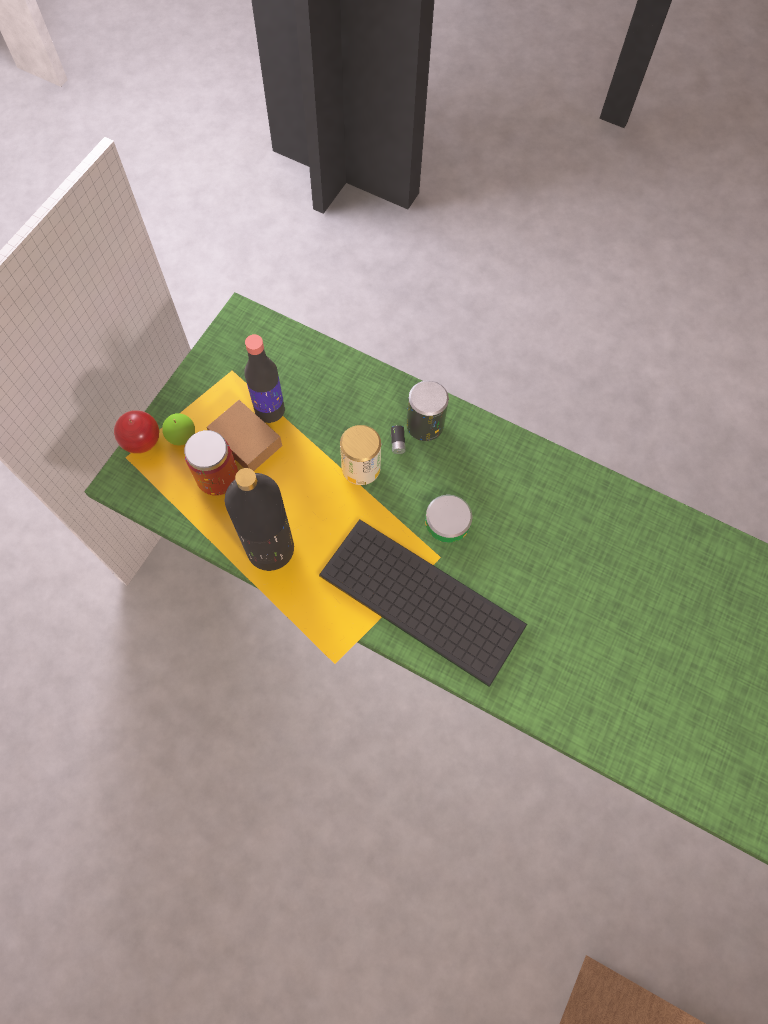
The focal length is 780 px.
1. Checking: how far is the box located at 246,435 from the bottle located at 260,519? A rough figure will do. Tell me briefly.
Approximately 0.3m.
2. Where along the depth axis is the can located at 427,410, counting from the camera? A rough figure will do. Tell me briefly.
It's about 1.4m away.
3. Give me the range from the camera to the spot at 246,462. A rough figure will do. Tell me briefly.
The camera is 1.5m from the spot at 246,462.
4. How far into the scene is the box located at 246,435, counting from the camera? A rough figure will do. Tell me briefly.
1.5m.
